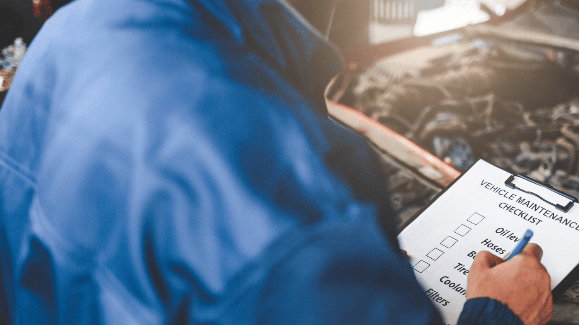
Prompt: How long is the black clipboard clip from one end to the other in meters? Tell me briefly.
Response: Estimated 0.090 metres.

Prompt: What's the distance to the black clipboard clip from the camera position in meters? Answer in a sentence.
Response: I'd estimate 0.719 metres.

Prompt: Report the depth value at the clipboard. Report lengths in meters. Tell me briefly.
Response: Somewhere near 0.692 metres.

